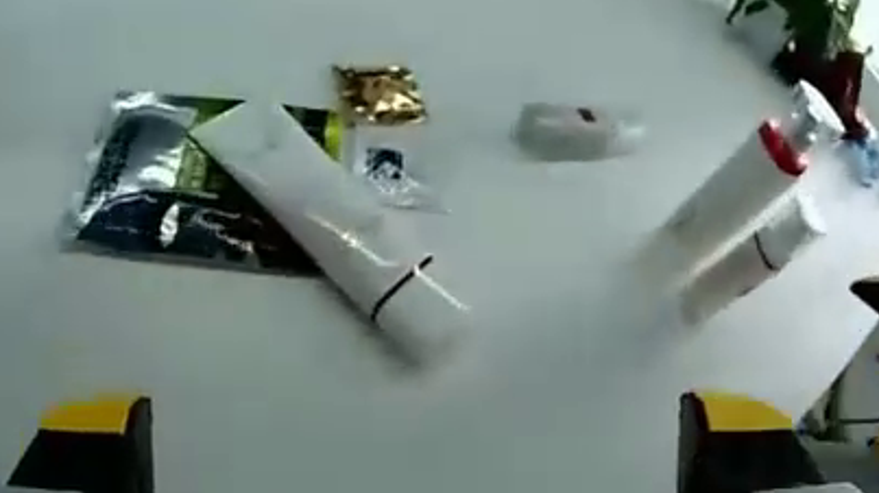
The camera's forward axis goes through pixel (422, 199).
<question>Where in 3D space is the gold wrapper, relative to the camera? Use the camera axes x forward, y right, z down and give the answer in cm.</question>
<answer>(33.0, -2.6, -7.0)</answer>
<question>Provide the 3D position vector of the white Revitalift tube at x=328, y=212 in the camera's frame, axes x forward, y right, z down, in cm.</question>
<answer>(23.5, -4.5, 1.1)</answer>
